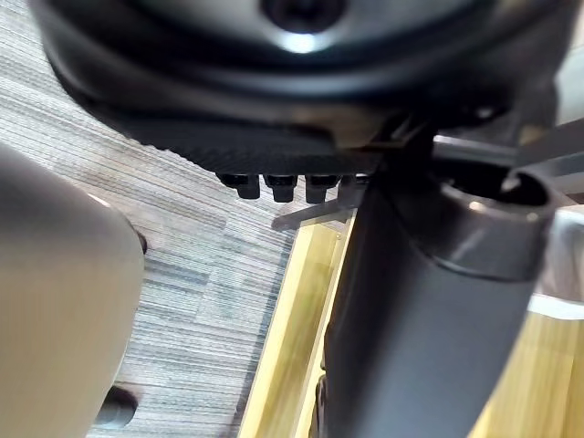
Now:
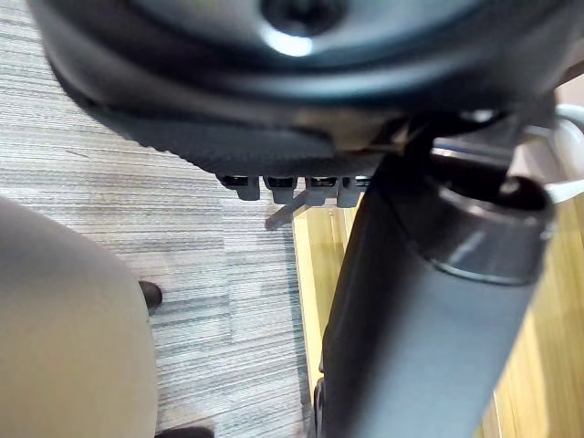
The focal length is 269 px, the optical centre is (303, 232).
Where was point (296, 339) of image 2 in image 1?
[256, 344]
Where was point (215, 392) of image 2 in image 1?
[158, 363]
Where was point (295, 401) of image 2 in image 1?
[230, 404]
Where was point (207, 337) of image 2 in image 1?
[172, 307]
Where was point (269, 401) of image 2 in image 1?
[206, 394]
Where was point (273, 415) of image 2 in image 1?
[203, 409]
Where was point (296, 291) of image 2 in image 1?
[275, 297]
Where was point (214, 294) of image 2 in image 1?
[196, 269]
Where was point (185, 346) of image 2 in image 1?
[147, 307]
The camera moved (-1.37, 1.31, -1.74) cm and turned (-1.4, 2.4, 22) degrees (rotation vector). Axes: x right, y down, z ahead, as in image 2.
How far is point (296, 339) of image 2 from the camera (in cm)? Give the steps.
In image 1: (256, 344)
Lens distortion: small
Without the rotation = (256, 344) rotated by (1.4, -2.4, -22) degrees = (289, 348)
Shift in y = 348 − 339 = 9 px, too small to triangulate
Estimated depth ≈ 60.4 cm
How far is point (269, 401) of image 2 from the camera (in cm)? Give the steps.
In image 1: (206, 394)
Lens distortion: small
Without the rotation = (206, 394) rotated by (1.4, -2.4, -22) degrees = (262, 413)
Shift in y = 413 − 401 = 12 px
Pixels from centre = 413 − 232 = 181 px
Depth = (focal length × move down − pixels from centre × move ahead) ÷ shift = (269 × 1.31 − 181 × (-1.74)) ÷ 12 = (352.39 − (-314.94)) ÷ 12 = 667.33 ÷ 12 = 55.6 cm
